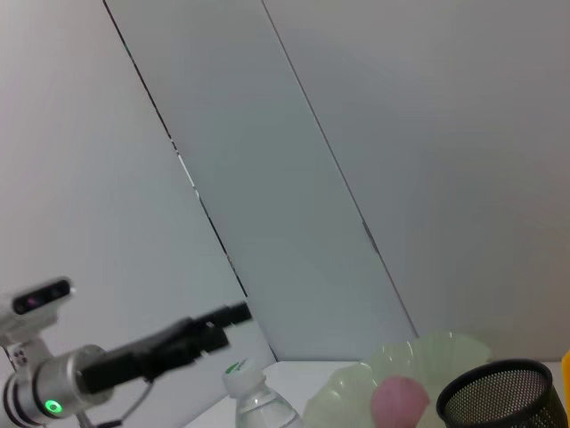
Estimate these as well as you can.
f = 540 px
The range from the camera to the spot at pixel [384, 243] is 713 mm.
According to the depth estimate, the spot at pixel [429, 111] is 583 mm from the camera.
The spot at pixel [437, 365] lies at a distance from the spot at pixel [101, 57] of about 766 mm.
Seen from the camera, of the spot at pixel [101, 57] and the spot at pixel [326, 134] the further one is the spot at pixel [101, 57].
